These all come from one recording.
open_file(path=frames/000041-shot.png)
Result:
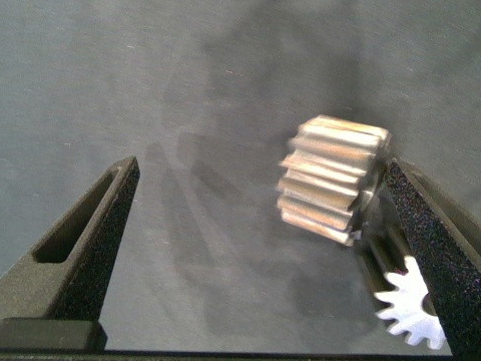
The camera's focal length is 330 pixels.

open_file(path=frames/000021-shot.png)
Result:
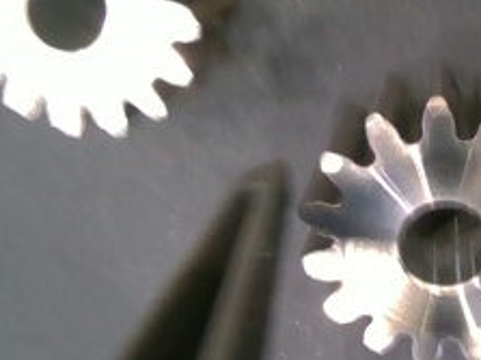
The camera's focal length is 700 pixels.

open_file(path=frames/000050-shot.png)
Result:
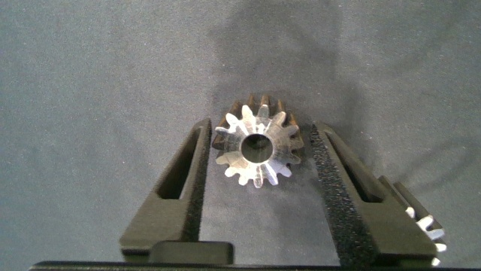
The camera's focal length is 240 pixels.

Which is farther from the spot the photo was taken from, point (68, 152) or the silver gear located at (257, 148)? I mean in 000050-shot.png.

point (68, 152)

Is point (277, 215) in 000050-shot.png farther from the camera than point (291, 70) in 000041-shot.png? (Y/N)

Y

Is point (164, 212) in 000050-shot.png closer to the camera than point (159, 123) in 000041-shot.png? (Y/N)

Y

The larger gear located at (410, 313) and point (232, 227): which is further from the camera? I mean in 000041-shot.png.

point (232, 227)

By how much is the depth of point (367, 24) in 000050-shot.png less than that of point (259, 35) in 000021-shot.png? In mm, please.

25 mm

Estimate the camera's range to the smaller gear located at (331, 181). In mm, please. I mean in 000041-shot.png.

around 124 mm

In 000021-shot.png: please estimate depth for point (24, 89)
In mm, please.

around 136 mm

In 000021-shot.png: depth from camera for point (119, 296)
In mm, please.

around 172 mm

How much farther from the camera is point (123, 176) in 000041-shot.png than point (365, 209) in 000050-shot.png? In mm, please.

34 mm

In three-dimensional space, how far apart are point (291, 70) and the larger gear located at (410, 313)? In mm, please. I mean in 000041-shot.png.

around 107 mm

